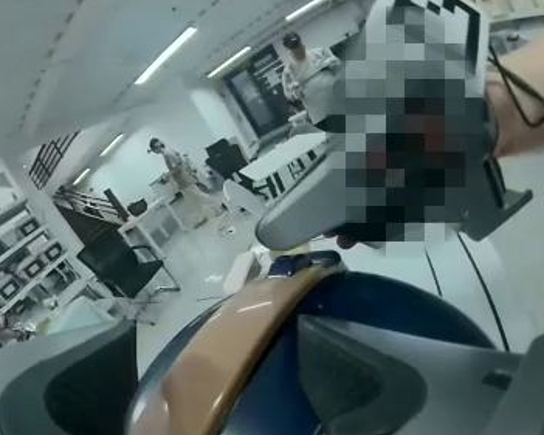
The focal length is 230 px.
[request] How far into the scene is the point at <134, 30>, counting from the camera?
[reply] Roughly 205 centimetres.
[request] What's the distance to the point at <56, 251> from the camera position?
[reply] Roughly 201 centimetres.
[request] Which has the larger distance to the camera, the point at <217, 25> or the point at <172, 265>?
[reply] The point at <217, 25>.
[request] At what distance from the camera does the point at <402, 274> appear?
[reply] Roughly 44 centimetres.
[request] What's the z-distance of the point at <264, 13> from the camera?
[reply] Roughly 396 centimetres.
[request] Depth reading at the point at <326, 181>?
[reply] Roughly 11 centimetres.
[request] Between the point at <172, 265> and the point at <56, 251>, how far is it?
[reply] Roughly 151 centimetres.
